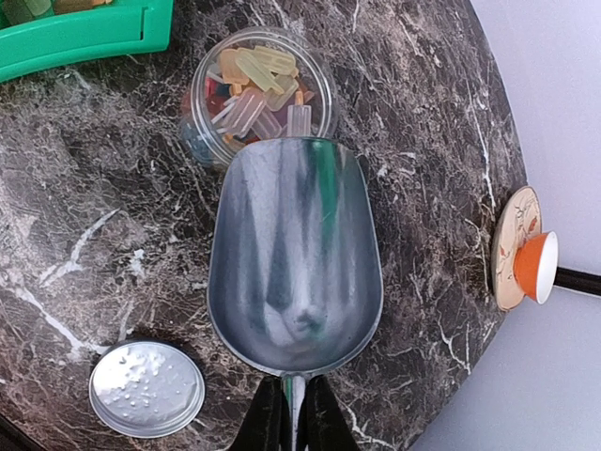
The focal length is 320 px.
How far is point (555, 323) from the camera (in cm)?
47.2
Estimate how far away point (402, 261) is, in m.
0.309
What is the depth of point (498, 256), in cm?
39.5
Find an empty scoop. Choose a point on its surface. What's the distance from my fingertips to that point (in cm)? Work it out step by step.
Where the fingertips would meet: at (292, 389), depth ≈ 9.4 cm
Empty scoop: at (296, 254), depth ≈ 9.8 cm
Forward = object depth - fingertip depth = 9.8 - 9.4 = 0.4 cm
Right of the fingertips ≈ 0.1 cm
Down from the fingertips ≈ -4.3 cm
Straight-line distance = sqrt(forward^2 + right^2 + down^2) = sqrt(0.4^2 + 0.1^2 + (-4.3)^2) = 4.3 cm
